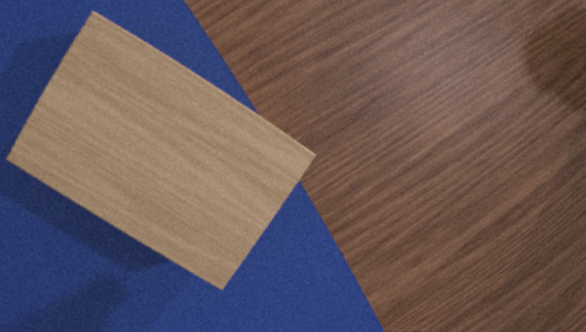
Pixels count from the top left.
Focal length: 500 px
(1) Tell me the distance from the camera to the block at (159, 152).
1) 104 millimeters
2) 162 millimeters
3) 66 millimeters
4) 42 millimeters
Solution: 2)
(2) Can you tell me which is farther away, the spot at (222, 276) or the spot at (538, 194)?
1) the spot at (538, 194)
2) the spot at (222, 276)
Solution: 1)
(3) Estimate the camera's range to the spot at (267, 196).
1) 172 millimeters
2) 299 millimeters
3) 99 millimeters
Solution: 1)
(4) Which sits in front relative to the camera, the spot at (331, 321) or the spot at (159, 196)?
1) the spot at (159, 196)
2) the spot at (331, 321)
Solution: 1)
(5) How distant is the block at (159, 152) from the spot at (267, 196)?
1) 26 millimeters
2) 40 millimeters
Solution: 2)
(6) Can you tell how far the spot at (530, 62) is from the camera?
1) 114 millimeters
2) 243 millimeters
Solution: 2)
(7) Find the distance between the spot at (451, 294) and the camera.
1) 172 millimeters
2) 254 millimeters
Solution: 2)
